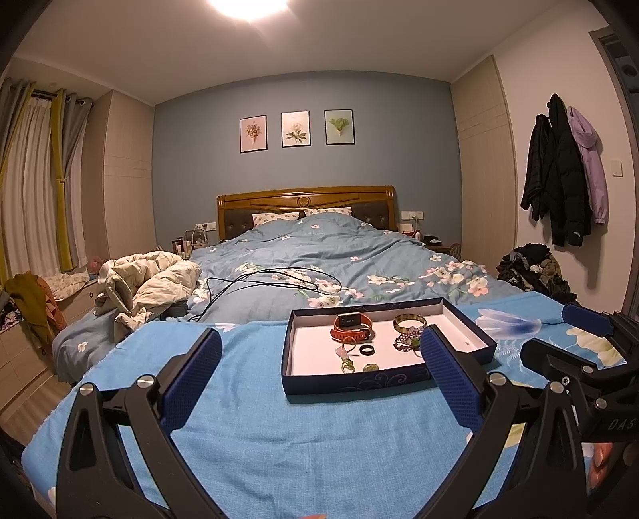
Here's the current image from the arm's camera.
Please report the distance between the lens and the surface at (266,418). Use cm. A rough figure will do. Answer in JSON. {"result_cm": 23}
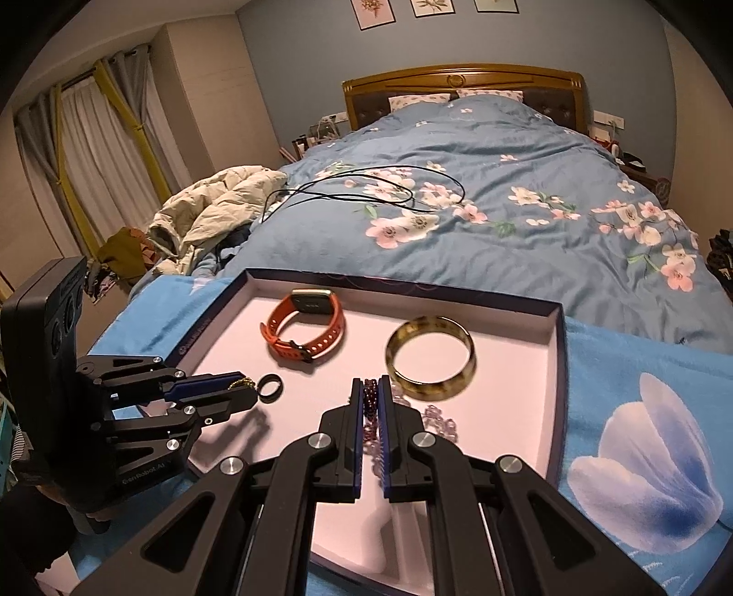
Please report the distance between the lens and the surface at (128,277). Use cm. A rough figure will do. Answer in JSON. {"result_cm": 141}
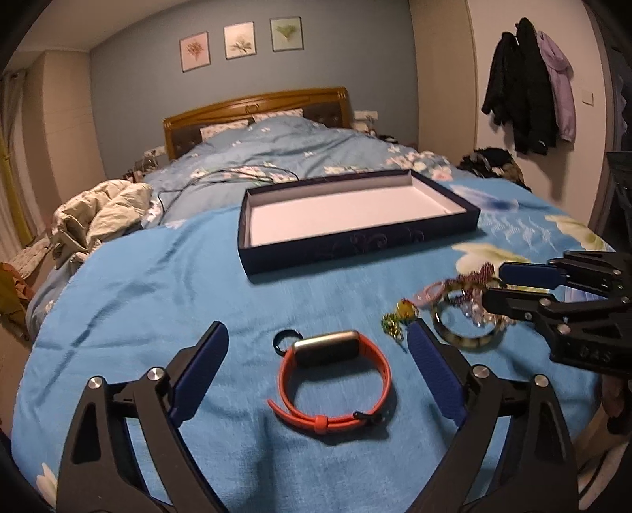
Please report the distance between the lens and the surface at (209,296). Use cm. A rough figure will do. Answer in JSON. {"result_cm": 21}
